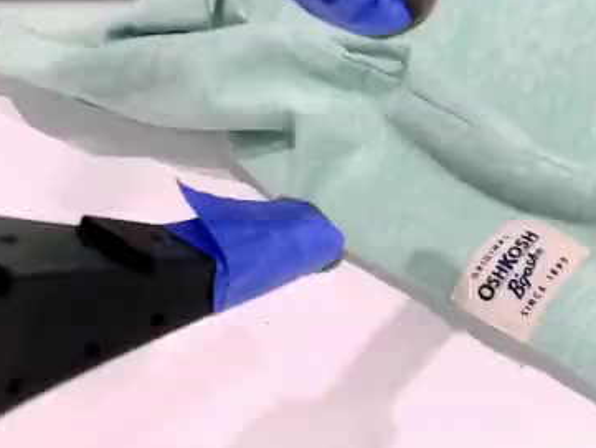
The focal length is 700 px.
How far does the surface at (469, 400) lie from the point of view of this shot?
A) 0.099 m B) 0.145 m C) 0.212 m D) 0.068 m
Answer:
B
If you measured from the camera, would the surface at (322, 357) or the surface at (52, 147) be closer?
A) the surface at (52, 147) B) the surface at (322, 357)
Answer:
B
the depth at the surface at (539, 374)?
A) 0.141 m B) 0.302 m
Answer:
A
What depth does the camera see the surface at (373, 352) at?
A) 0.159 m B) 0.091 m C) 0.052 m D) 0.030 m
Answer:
A
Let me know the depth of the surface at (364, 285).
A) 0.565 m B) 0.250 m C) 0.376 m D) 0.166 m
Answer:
D
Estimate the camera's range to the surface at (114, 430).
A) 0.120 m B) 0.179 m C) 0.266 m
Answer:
B
